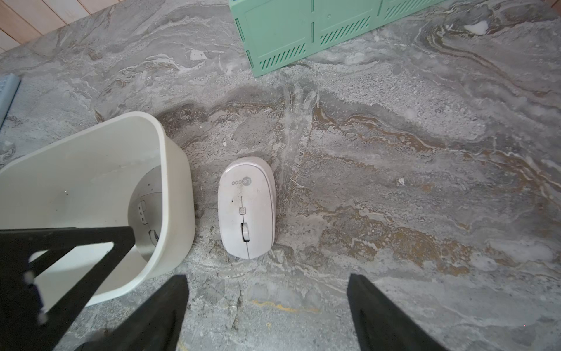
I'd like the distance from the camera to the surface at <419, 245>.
17.4 centimetres.

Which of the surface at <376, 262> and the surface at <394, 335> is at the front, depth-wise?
The surface at <394, 335>.

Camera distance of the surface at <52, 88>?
38.6 centimetres.

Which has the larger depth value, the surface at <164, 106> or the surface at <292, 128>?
The surface at <164, 106>.

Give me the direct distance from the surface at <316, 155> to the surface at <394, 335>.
16.9 centimetres.

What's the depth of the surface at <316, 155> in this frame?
22.1 centimetres.

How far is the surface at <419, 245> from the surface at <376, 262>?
4.0 centimetres.

